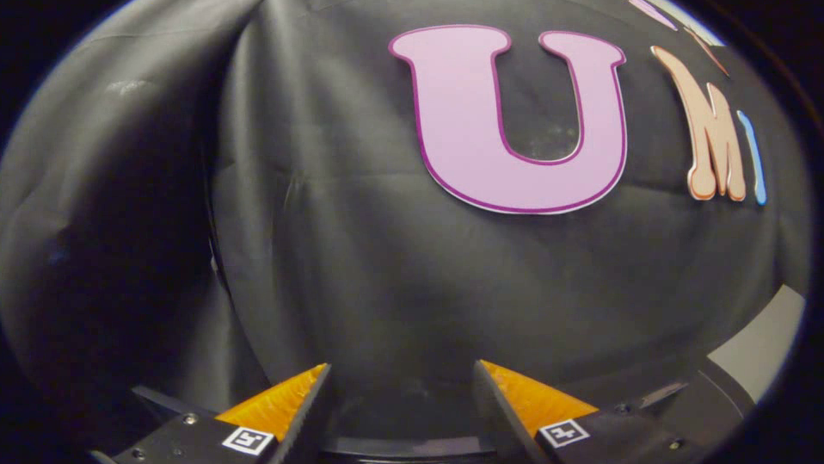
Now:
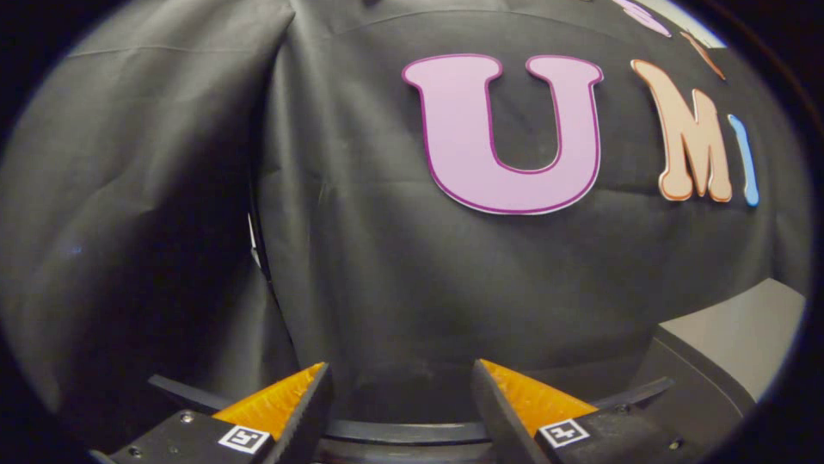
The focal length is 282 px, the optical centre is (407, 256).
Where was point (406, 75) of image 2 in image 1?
[394, 47]
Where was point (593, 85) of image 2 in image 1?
[616, 67]
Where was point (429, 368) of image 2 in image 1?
[424, 385]
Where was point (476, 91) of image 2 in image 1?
[481, 66]
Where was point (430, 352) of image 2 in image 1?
[425, 370]
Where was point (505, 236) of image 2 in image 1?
[514, 239]
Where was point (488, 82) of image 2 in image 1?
[495, 56]
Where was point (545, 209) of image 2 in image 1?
[564, 208]
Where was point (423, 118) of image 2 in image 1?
[415, 97]
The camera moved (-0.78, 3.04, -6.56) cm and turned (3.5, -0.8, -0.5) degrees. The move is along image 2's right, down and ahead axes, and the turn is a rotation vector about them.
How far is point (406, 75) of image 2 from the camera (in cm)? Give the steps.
In image 1: (394, 47)
Lens distortion: too large to triangulate
Depth by eye ~ 33.5 cm
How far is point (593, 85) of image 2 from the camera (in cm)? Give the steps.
In image 1: (616, 67)
Lens distortion: too large to triangulate
Depth by eye ~ 27.7 cm
